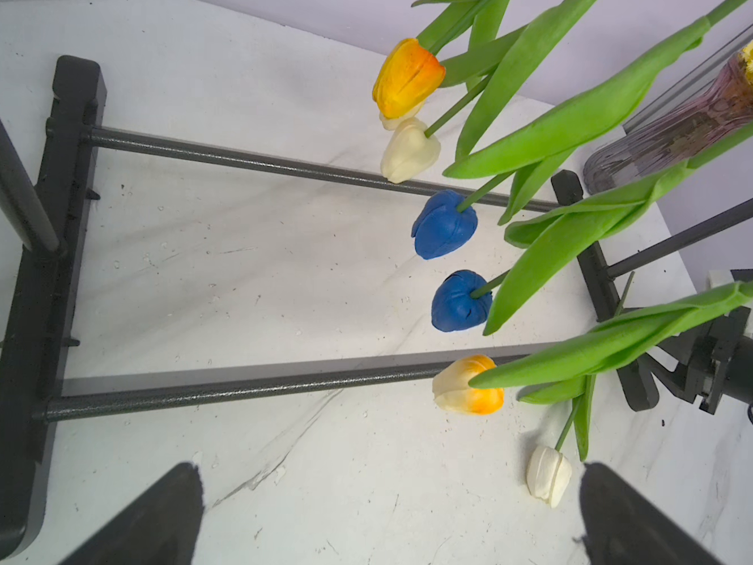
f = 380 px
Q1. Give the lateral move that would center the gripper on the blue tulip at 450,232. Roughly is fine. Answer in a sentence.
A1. The side-to-side move that centers the gripper on the blue tulip at 450,232 is 36 mm right.

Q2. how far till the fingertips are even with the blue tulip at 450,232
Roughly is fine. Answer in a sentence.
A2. Counting only the direction the gripper points, the blue tulip at 450,232 is ahead of the jaw tips by 165 mm.

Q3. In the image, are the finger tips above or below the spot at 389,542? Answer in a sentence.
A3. In the image, the finger tips are above the spot at 389,542.

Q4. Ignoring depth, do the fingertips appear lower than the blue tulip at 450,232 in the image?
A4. Yes.

